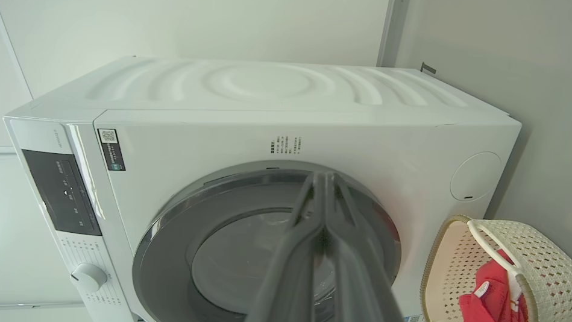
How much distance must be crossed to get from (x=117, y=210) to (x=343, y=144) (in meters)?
0.261

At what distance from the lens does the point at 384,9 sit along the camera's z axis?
637 mm

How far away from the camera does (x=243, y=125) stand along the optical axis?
0.961 feet

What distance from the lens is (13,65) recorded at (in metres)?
0.641

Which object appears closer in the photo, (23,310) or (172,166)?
(172,166)

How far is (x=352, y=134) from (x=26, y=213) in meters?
0.984

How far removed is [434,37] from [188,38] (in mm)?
501

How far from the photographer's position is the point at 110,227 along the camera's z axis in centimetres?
36.2

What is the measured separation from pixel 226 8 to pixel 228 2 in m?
0.011

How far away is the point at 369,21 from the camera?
650 millimetres

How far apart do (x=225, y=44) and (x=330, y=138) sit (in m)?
0.465

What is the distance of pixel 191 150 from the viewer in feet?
1.027

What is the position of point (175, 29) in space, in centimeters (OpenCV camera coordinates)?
(-23.0, -27.5, 63.6)

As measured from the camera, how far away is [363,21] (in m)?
0.650

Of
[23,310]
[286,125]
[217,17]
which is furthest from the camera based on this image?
[23,310]

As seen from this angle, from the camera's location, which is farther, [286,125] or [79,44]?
[79,44]

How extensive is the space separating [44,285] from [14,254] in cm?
14.5

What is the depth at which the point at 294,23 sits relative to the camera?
64.4cm

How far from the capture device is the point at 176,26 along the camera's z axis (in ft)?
2.074

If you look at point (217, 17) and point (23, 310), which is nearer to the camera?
point (217, 17)

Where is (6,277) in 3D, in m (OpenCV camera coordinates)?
(-0.837, 0.348, 0.931)

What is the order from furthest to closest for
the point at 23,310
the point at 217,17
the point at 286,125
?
the point at 23,310 → the point at 217,17 → the point at 286,125

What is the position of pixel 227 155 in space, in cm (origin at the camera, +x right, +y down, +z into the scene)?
(-5.9, -0.6, 30.9)
